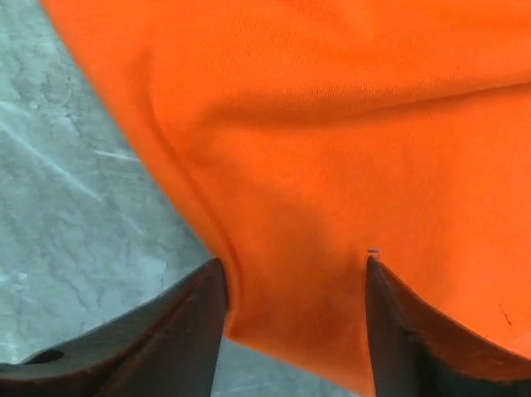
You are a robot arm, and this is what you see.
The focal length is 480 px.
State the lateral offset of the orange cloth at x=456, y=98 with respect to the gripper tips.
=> Seen from the wrist camera, the orange cloth at x=456, y=98 is offset from the fingertips by 5.1cm to the right.
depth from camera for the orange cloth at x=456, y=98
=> The range from the camera to the orange cloth at x=456, y=98 is 15.2cm.
